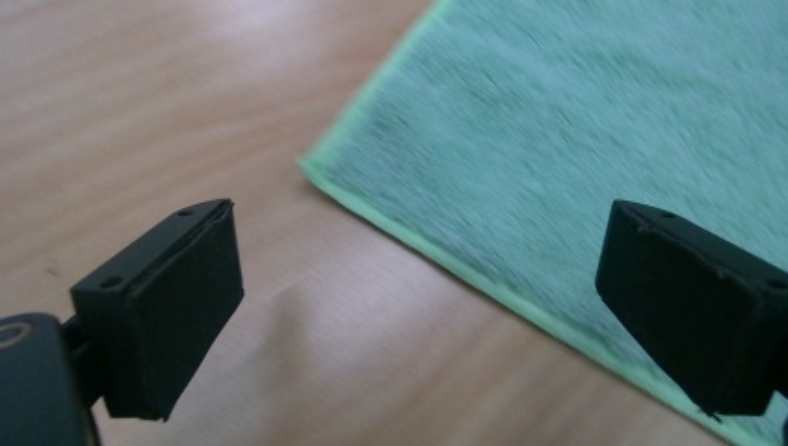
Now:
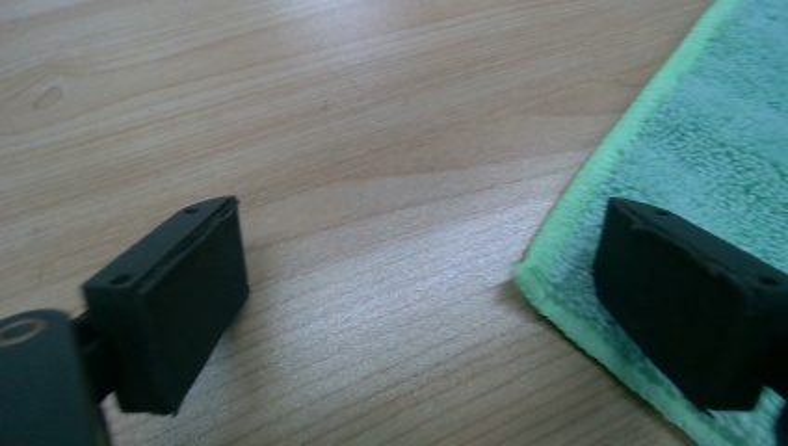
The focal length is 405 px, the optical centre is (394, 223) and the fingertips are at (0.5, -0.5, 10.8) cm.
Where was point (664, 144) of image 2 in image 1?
[415, 70]
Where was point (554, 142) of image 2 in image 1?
[340, 82]
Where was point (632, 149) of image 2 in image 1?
[393, 77]
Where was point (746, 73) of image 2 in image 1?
[480, 14]
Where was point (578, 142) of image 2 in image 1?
[356, 79]
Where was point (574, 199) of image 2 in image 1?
[344, 114]
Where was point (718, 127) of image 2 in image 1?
[456, 52]
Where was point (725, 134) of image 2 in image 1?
[461, 56]
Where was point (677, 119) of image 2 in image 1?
[425, 53]
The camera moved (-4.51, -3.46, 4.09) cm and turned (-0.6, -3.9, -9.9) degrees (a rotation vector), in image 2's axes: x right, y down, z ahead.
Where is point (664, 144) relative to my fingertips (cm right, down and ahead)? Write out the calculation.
Match in image 1: (415, 70)
Lens distortion: small
Without the rotation = (415, 70) rotated by (0.6, 3.9, 9.9) degrees = (470, 72)
Shift in x = 470 − 664 = -194 px
Pixels from centre = 470 − 394 = 76 px
Depth = (focal length × move right − pixels from centre × move ahead) / shift = (405 × (-4.51) − 76 × 4.09) / (-194) = (-1826.55 − 310.84) / (-194) = -2137.39 / (-194) = 11.0 cm
Right of the camera = (x − centre x) × depth / focal length = (664 − 394) × 11.0 / 405 = 7.3 cm
Down from the camera = (y − centre y) × depth / focal length = (144 − 223) × 11.0 / 405 = -2.1 cm
From the fingertips = (right, down, depth) − fingertips = (7.3, -2.1, 11.0) − (0.5, -0.5, 10.8) = (6.8, -1.6, 0.2) cm
Between the fingers? no
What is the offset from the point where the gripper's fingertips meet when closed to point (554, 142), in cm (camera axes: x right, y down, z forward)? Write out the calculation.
Match in image 1: (340, 82)
Lens distortion: small
Without the rotation = (340, 82) rotated by (0.6, 3.9, 9.9) degrees = (393, 73)
Shift in x = 393 − 554 = -161 px
Pixels from centre = 393 − 394 = -1 px
Depth = (focal length × move right − pixels from centre × move ahead) / shift = (405 × (-4.51) − (-1) × 4.09) / (-161) = (-1826.55 − (-4.09)) / (-161) = -1822.46 / (-161) = 11.3 cm
Right of the camera = (x − centre x) × depth / focal length = (554 − 394) × 11.3 / 405 = 4.5 cm
Down from the camera = (y − centre y) × depth / focal length = (142 − 223) × 11.3 / 405 = -2.3 cm
From the fingertips = (right, down, depth) − fingertips = (4.5, -2.3, 11.3) − (0.5, -0.5, 10.8) = (4.0, -1.8, 0.5) cm
Between the fingers? maybe
